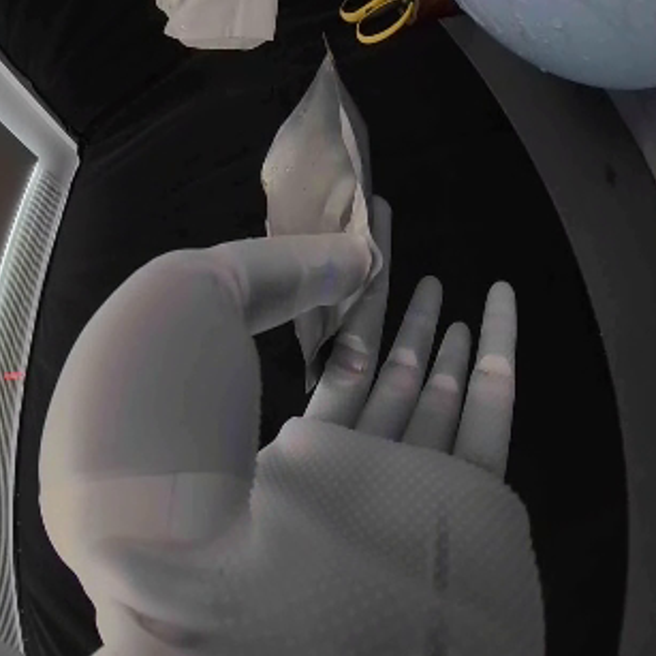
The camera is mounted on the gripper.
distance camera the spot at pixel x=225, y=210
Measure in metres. 0.736
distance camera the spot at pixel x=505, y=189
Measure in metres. 0.595
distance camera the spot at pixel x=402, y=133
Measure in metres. 0.671
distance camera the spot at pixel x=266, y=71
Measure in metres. 0.812
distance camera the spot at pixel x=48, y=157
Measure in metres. 0.853
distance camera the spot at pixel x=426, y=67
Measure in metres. 0.692
